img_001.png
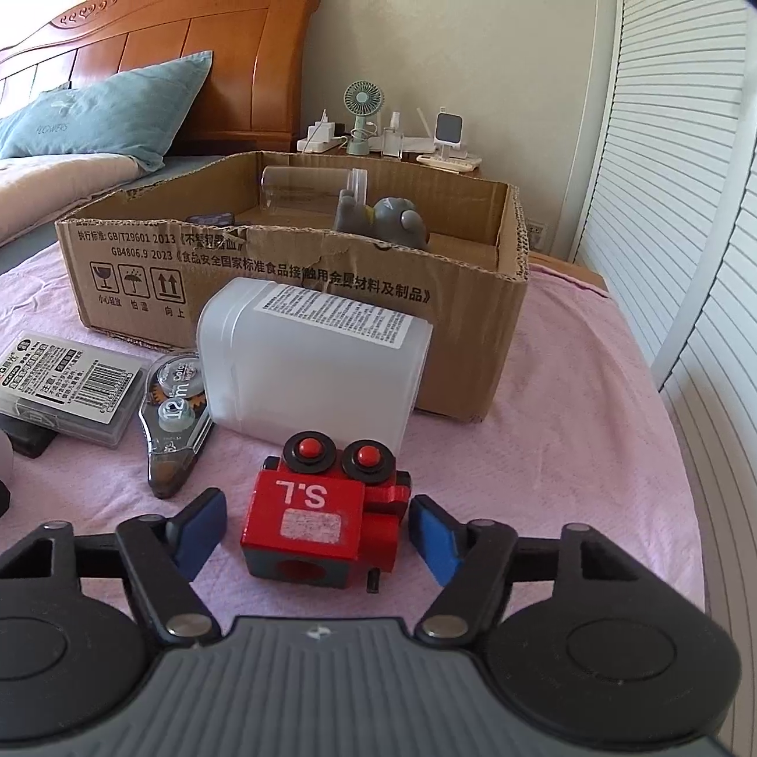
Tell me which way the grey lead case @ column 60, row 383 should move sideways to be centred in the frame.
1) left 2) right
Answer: 2) right
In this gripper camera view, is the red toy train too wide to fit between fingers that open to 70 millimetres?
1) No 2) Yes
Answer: 1) No
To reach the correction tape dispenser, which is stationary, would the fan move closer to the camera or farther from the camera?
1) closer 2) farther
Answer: 1) closer
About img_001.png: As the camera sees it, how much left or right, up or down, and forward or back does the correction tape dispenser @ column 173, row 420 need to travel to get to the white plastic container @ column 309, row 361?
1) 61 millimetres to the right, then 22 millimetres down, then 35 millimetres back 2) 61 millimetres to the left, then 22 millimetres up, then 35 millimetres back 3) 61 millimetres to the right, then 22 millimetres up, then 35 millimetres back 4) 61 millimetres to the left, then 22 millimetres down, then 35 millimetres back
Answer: 3) 61 millimetres to the right, then 22 millimetres up, then 35 millimetres back
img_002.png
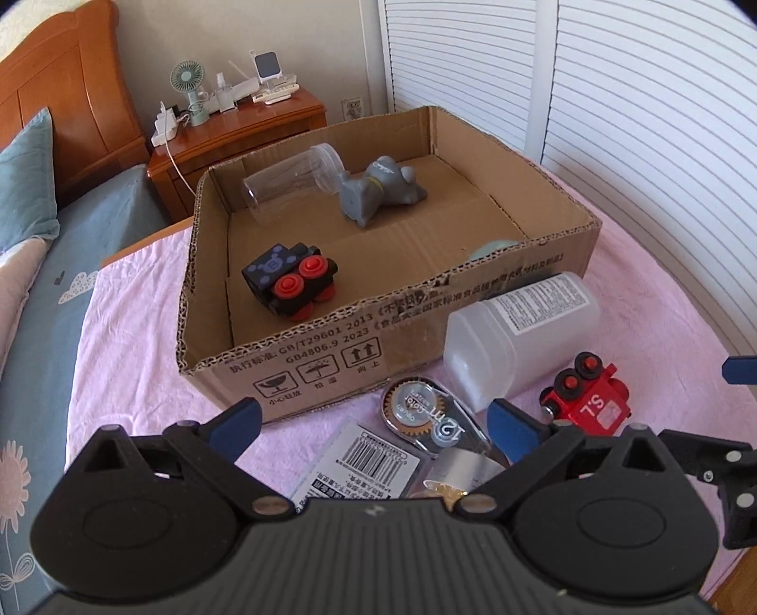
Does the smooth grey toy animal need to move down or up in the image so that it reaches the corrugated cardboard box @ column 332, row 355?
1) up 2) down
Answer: 2) down
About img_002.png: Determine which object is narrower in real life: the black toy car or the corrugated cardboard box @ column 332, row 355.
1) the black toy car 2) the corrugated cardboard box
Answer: 1) the black toy car
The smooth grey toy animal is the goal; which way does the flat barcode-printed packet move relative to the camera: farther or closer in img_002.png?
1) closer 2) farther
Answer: 2) farther
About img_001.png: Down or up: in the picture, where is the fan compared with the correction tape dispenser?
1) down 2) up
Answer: 2) up
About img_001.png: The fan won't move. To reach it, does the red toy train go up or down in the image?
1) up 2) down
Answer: 1) up
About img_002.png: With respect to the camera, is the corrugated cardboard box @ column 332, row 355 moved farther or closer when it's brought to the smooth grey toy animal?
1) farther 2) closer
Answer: 1) farther
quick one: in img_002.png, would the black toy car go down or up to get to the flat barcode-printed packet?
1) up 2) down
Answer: 2) down
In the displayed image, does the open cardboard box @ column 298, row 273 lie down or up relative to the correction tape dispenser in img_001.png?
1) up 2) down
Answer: 1) up
